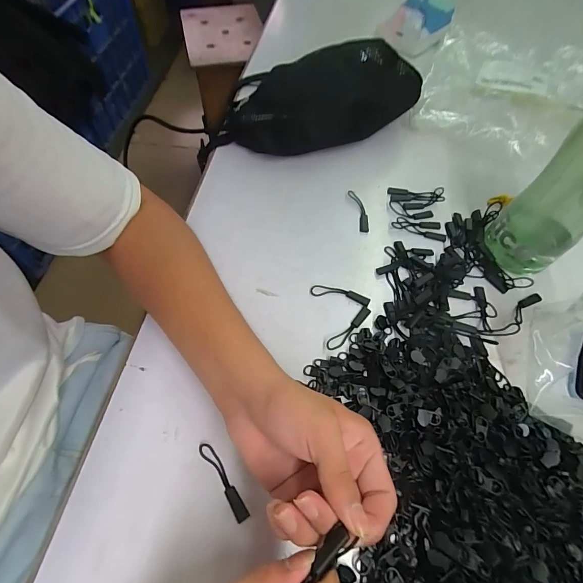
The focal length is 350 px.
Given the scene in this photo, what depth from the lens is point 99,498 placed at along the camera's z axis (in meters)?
0.261

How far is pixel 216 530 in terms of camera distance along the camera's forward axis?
25.6 centimetres

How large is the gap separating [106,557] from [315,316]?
9.69 inches

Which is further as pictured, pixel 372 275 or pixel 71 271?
pixel 71 271

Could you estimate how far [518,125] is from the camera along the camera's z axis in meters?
0.459

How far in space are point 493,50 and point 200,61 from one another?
837 millimetres

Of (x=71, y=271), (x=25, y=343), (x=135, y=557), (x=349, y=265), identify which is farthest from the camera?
(x=71, y=271)

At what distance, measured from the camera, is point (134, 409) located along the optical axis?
29.5 centimetres

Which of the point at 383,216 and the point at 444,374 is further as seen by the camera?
the point at 383,216

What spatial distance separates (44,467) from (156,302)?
0.577 ft

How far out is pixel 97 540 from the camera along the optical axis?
0.250 meters

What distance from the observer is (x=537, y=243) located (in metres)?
0.353

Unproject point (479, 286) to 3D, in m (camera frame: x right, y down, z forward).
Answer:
(0.199, -0.005, 0.369)

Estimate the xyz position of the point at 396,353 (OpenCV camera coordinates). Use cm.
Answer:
(9.7, 5.7, 32.3)

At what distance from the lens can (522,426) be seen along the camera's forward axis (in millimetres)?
288

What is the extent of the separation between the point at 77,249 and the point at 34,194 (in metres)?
0.067

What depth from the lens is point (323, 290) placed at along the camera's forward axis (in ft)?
1.174

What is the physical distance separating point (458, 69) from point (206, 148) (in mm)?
429

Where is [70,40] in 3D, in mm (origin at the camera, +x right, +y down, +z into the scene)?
(-674, -765, 1038)

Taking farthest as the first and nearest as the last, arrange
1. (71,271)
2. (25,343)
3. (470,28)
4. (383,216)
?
(470,28)
(71,271)
(383,216)
(25,343)

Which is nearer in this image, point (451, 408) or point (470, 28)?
point (451, 408)

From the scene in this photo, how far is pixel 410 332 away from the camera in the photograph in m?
0.337

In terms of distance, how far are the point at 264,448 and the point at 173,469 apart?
94mm
